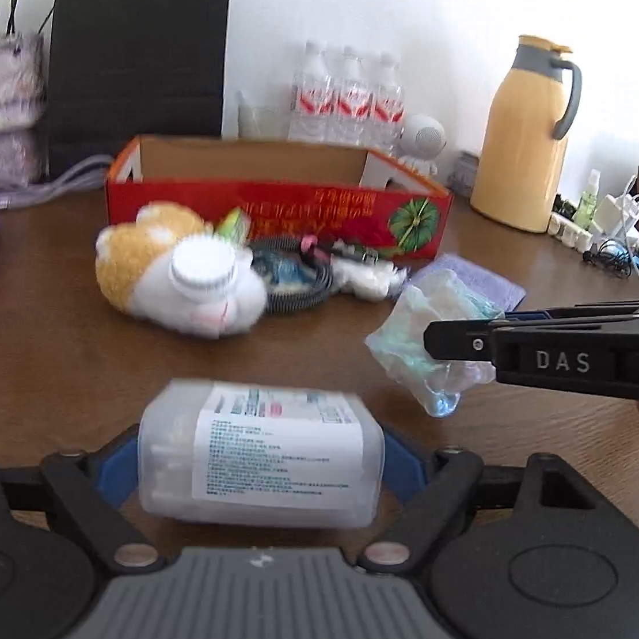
The plush toy located at column 160, row 269 width? Tell me briefly.
Around 11.7 centimetres, I'd say.

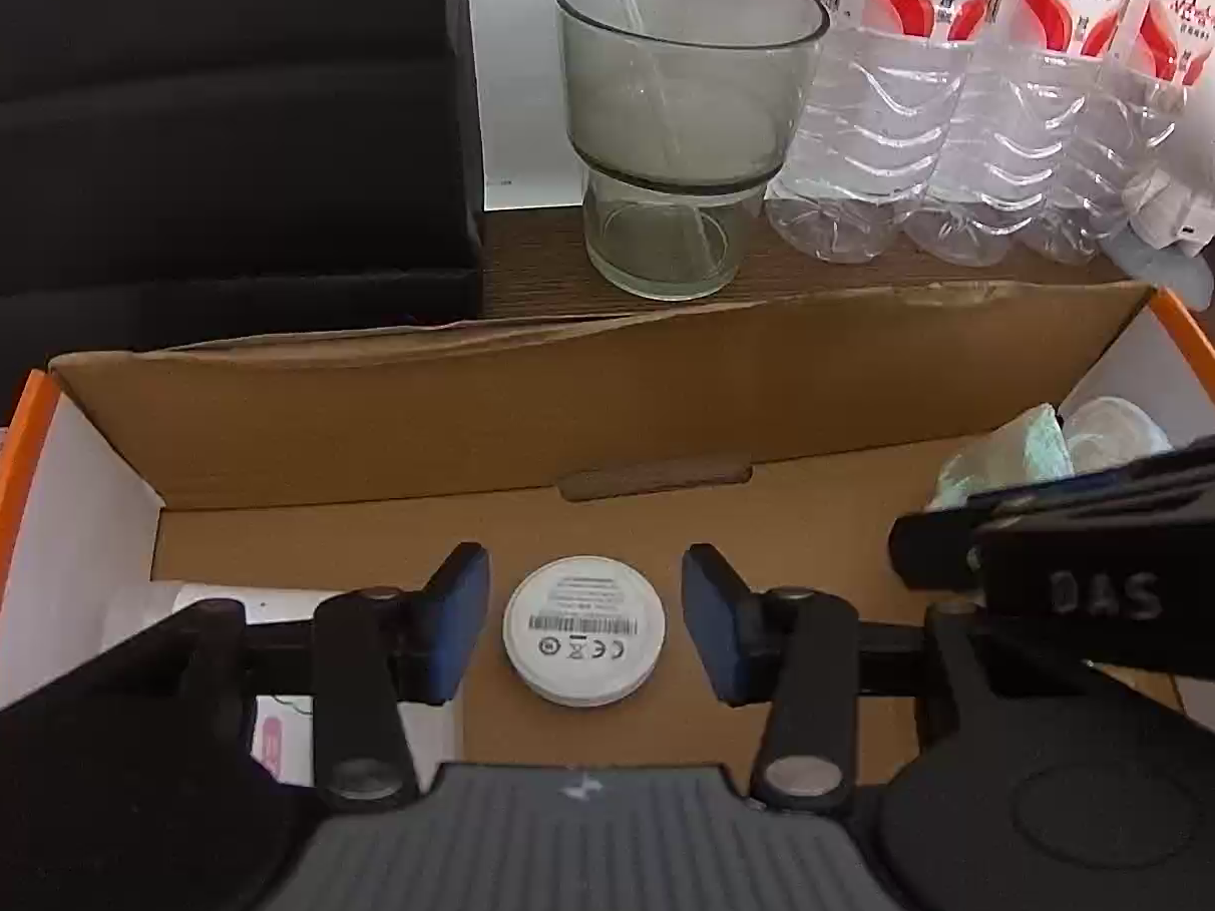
The white lid located at column 586, row 624 width? Tell me briefly.
Around 4.0 centimetres, I'd say.

